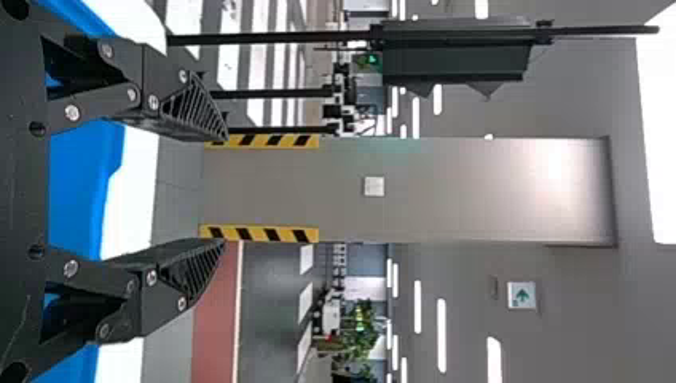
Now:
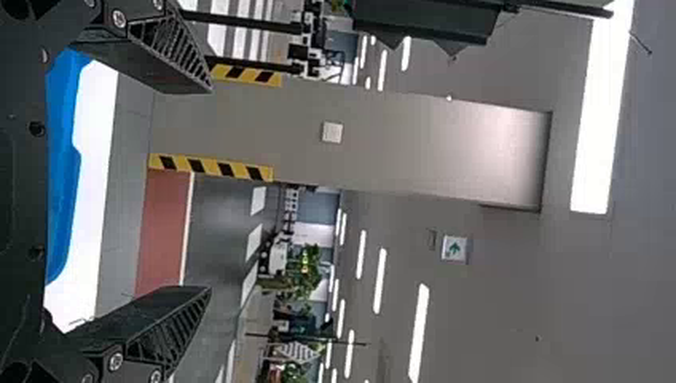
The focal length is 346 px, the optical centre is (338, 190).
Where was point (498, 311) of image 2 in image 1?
[589, 368]
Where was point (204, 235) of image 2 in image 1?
[256, 300]
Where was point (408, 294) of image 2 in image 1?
[477, 349]
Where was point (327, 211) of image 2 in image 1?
[377, 262]
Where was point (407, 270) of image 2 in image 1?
[471, 322]
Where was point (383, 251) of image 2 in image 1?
[441, 303]
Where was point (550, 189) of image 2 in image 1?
[625, 220]
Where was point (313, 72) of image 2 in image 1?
[348, 128]
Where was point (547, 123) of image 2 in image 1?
[605, 149]
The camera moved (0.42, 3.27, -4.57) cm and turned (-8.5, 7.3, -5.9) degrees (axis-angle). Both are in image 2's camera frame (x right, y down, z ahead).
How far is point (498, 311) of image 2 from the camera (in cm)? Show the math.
Match in image 1: (589, 368)
Lens distortion: small
With the camera's turn undone = (589, 368) rotated by (8.5, -7.3, 5.9) degrees = (500, 316)
Parallax in y = 316 - 311 = 5 px, too small to triangulate
Depth by eye ≈ 280.4 cm
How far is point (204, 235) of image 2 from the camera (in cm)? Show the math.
Match in image 1: (256, 300)
Lens distortion: small
With the camera's turn undone = (256, 300) rotated by (8.5, -7.3, 5.9) degrees = (203, 238)
Parallax in y = 238 - 235 = 3 px, too small to triangulate
Depth by eye ≈ 380.3 cm
